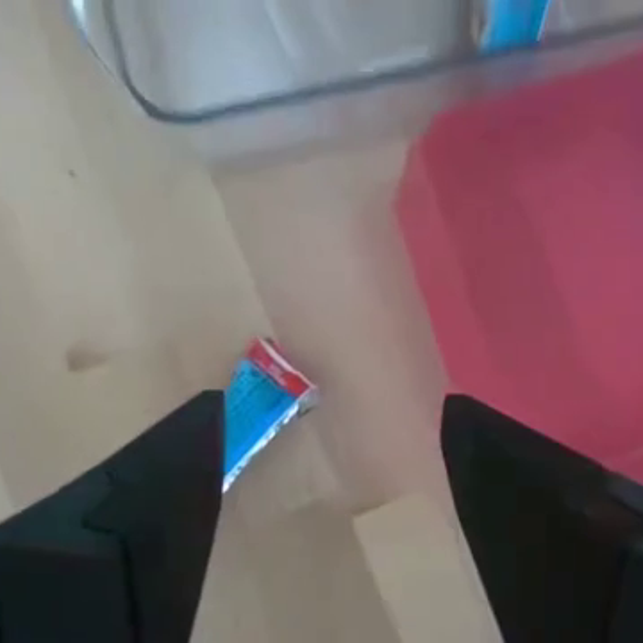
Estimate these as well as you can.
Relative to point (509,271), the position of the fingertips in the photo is lower.
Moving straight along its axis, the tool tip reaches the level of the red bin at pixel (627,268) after 17.1 cm.
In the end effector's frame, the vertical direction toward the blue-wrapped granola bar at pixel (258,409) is down.
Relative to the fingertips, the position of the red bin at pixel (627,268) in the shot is higher.
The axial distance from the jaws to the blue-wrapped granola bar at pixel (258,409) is 12.4 cm.
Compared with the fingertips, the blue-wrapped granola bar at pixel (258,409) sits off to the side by 2.3 cm left.
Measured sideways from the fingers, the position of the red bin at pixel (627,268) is 15.4 cm right.
